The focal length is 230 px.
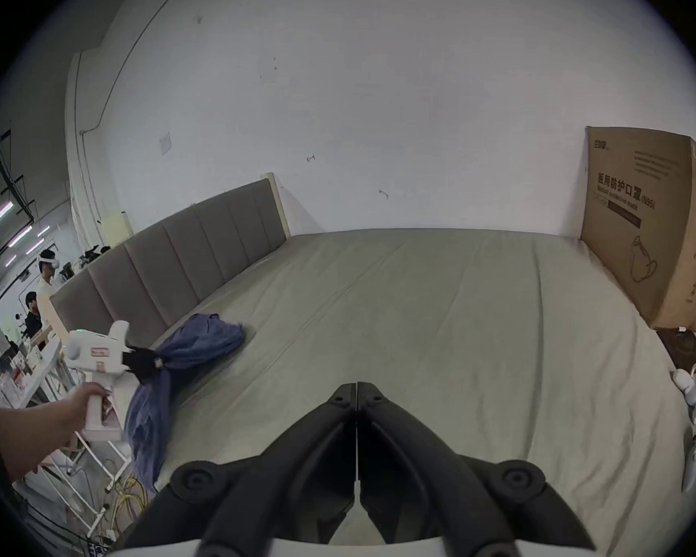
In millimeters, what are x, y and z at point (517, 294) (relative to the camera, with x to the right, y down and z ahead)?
(418, 33, 467)

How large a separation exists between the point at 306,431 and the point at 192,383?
53.5 centimetres

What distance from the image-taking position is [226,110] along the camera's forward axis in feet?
3.372

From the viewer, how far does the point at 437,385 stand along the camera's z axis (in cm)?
32.7

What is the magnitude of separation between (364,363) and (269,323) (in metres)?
0.296

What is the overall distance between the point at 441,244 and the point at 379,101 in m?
0.647

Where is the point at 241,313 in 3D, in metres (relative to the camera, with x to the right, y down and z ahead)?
(-0.325, 0.104, 0.651)

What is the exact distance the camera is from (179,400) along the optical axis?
38.0 cm

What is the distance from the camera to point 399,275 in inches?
25.80

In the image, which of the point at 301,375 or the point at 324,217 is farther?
the point at 324,217

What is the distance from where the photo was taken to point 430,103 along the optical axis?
0.700m

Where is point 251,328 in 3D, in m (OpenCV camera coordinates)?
(-0.258, 0.131, 0.571)

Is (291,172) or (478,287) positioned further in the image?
(291,172)

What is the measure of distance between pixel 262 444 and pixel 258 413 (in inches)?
2.51

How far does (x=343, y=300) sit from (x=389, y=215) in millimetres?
585

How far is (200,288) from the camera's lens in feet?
2.629

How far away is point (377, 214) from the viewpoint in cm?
104.8

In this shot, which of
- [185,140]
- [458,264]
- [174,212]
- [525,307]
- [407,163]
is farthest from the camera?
[174,212]

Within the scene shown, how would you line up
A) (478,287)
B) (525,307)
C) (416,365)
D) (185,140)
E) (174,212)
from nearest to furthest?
(416,365), (525,307), (478,287), (185,140), (174,212)

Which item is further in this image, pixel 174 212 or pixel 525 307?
pixel 174 212

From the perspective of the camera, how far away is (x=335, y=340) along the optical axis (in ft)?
1.554

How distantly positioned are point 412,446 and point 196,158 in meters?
1.923

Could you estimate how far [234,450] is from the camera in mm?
279
